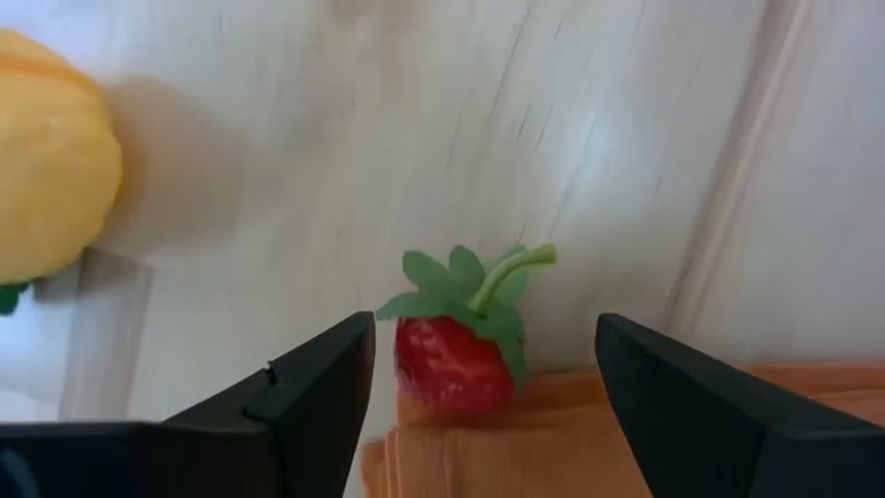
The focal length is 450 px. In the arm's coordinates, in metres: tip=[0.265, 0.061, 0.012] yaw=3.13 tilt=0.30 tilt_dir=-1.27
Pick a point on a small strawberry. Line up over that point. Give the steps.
Small strawberry: pixel (459, 354)
Going straight down, the gripper lands at: (487, 330)
Offset right in the picture ~ -0.006 m
Offset up in the picture ~ -0.002 m
Picture right, in the arm's axes = (cos(yaw), sin(yaw)) = (cos(3.13), sin(3.13)) = (-1.000, 0.012)
Picture up, in the arm's axes = (-sin(yaw), cos(yaw)) = (-0.012, -1.000)
Move = offset right * picture right + offset up * picture up = -0.006 * (-1.000, 0.012) + (-0.002) * (-0.012, -1.000) = (0.006, 0.002) m
New position = tip + move = (0.265, 0.061) + (0.006, 0.002) = (0.271, 0.063) m
Distance to move = sqrt(0.006**2 + 0.002**2) = 0.006 m
Already lined up (within 0.02 m)? 0.006 < 0.02, so yes
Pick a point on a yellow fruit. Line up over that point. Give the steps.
Yellow fruit: pixel (60, 147)
Going straight down, the gripper lands at: (487, 330)
Offset right in the picture ~ -0.093 m
Offset up in the picture ~ 0.043 m
Picture right, in the arm's axes = (cos(yaw), sin(yaw)) = (cos(3.13), sin(3.13)) = (-1.000, 0.012)
Picture up, in the arm's axes = (-sin(yaw), cos(yaw)) = (-0.012, -1.000)
Move = offset right * picture right + offset up * picture up = -0.093 * (-1.000, 0.012) + 0.043 * (-0.012, -1.000) = (0.092, -0.044) m
New position = tip + move = (0.265, 0.061) + (0.092, -0.044) = (0.357, 0.017) m
Distance to move = sqrt(0.092**2 + (-0.044)**2) = 0.102 m
Already lined up (within 0.02 m)? 0.102 >= 0.02, so no
